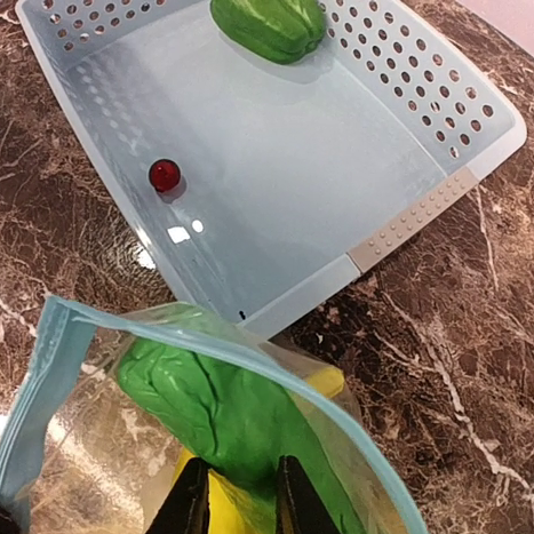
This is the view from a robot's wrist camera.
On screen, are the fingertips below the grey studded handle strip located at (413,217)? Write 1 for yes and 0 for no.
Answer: 1.
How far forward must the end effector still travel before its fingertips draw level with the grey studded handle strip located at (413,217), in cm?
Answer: Something like 8.8 cm.
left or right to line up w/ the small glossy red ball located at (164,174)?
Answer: Looks like left.
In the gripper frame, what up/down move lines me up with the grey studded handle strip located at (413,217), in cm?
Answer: The gripper should go 4.3 cm up.
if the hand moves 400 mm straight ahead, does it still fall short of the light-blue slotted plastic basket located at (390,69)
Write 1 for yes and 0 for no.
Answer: 0
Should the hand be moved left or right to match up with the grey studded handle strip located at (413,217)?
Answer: Easy: right.
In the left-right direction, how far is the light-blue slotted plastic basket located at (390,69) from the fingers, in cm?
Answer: Best guess: 10.3 cm to the right.
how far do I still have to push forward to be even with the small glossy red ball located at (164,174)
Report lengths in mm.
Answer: 176 mm in the pointing direction.
